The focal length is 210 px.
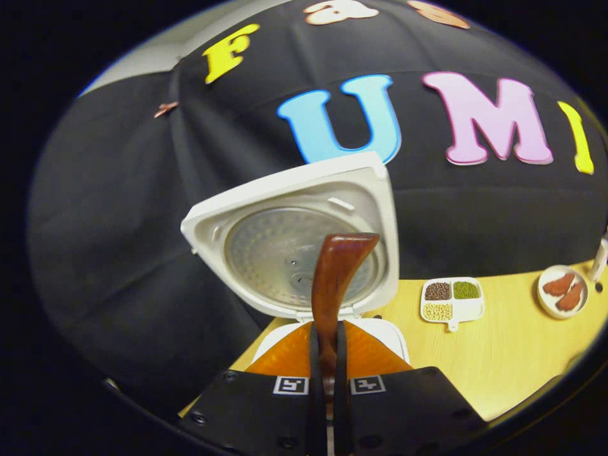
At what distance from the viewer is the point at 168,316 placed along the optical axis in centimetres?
74.7

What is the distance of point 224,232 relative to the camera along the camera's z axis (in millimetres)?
217

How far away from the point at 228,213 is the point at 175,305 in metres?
0.969

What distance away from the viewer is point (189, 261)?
76.0cm

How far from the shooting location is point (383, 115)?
1.324 ft

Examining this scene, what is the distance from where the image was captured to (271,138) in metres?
0.527

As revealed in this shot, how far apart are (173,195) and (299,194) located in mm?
687

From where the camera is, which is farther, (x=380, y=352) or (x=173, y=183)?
(x=173, y=183)

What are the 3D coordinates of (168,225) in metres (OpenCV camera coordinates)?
(-0.564, -0.014, 0.701)

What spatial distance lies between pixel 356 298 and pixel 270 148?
1.641 feet

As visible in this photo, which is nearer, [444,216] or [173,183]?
[444,216]

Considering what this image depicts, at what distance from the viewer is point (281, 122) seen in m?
0.501

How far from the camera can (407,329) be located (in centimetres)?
35.1

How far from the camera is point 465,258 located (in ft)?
1.513

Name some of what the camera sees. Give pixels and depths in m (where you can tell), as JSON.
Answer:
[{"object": "small round dish", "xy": [561, 291]}, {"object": "glossy brown wooden spoon", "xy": [334, 279], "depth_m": 0.100}]

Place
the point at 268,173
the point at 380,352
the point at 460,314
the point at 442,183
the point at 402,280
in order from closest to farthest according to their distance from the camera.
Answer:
1. the point at 380,352
2. the point at 460,314
3. the point at 442,183
4. the point at 402,280
5. the point at 268,173

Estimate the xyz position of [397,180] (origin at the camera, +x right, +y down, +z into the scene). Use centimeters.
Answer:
(24.0, -14.3, 47.4)

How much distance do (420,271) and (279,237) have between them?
544 millimetres
